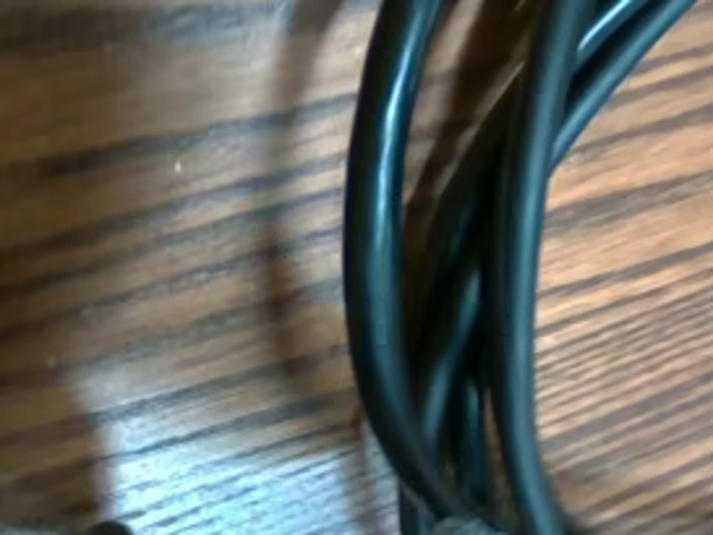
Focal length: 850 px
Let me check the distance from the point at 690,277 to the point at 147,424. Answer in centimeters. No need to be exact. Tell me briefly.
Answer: The distance separating the point at 690,277 and the point at 147,424 is roughly 8 cm.
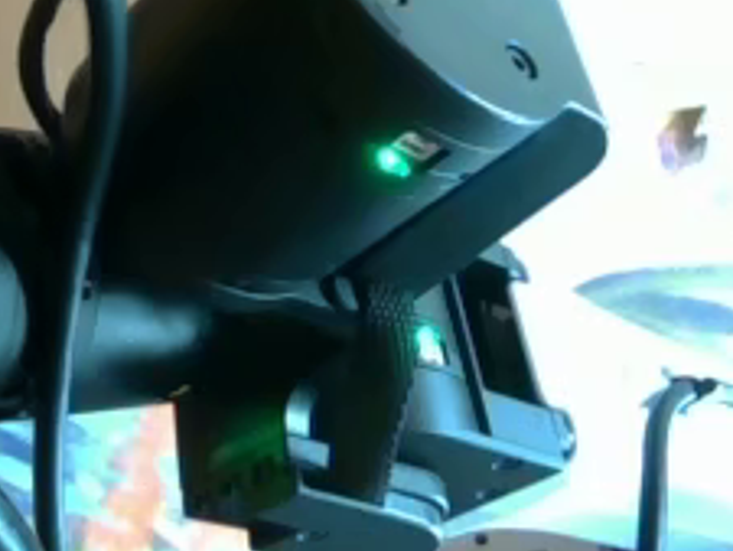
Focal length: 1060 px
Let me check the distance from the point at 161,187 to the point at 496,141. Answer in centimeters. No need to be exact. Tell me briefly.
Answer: The distance separating the point at 161,187 and the point at 496,141 is roughly 5 cm.
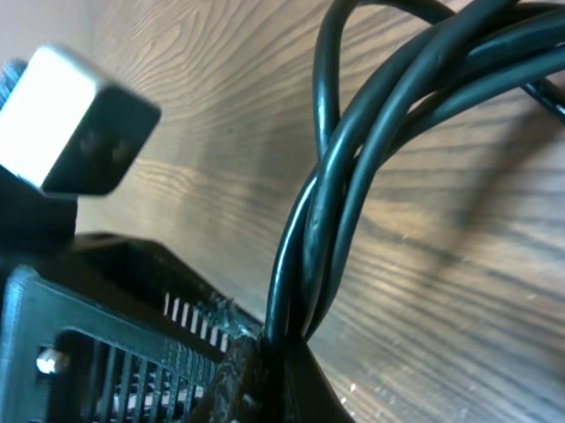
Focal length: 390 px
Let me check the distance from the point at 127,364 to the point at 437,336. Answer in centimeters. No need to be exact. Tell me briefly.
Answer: The distance separating the point at 127,364 and the point at 437,336 is roughly 10 cm.
